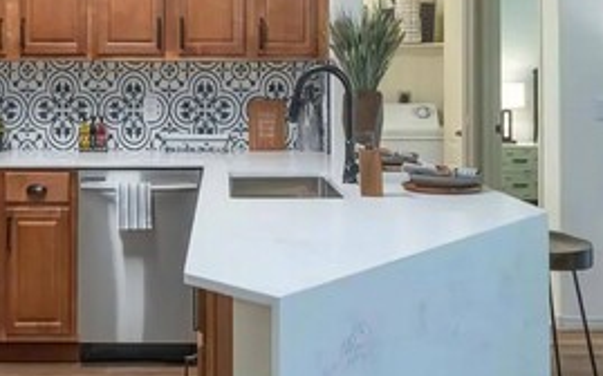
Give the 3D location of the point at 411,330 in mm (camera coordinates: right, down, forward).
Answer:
(196, 261, 1610)

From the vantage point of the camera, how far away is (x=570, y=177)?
4.57 m

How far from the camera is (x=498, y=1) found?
5878 millimetres

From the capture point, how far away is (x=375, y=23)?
3059 millimetres

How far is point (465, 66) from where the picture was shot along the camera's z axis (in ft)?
19.5

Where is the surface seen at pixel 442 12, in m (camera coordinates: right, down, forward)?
(1.17, -1.49, 7.04)

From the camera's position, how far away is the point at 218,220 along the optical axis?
194cm

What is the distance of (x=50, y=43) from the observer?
3.84 meters

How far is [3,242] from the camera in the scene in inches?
141

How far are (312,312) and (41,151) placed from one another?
10.2 ft

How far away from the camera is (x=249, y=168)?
133 inches

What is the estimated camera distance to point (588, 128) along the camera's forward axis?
4.56 metres

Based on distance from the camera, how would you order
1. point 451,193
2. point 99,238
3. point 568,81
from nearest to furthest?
1. point 451,193
2. point 99,238
3. point 568,81

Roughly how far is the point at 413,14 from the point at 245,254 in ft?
18.6

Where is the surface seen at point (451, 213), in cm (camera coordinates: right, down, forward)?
(35, 6, 206)

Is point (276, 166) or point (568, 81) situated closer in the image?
point (276, 166)

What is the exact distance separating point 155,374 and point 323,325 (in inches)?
95.1

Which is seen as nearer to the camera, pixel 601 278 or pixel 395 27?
pixel 395 27

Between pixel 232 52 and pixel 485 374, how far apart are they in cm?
248

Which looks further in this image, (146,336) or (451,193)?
(146,336)

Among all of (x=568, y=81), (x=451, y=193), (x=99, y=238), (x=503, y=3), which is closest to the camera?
(x=451, y=193)

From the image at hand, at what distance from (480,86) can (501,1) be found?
0.64m

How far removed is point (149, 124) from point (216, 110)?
1.19 feet
